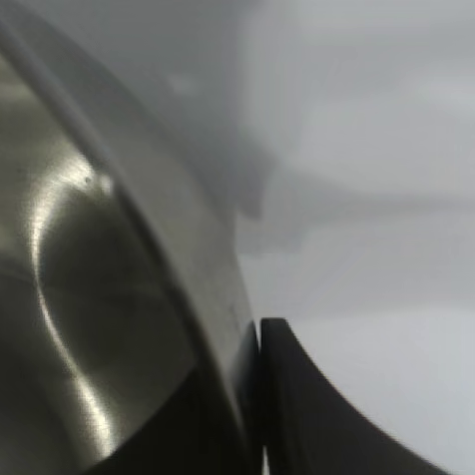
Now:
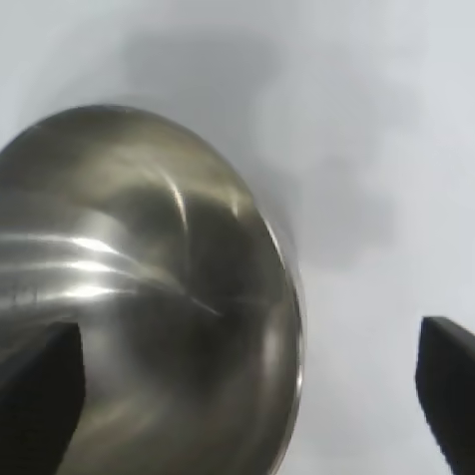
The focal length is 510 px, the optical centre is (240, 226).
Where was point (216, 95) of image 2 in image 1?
out of view
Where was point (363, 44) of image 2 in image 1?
out of view
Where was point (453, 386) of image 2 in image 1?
on the gripper
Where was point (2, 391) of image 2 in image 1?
on the gripper
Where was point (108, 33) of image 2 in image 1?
out of view
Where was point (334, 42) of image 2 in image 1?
out of view
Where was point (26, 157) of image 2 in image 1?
out of view
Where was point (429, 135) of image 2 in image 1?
out of view
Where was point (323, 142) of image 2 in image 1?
out of view
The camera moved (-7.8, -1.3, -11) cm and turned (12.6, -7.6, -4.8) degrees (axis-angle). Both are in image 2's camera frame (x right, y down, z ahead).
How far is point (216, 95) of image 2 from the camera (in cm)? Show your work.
Same point in image 1: out of view, so can't triangulate
Estimated depth ≈ 30.6 cm
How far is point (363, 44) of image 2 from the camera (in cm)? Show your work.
Same point in image 1: out of view, so can't triangulate
Estimated depth ≈ 27.7 cm
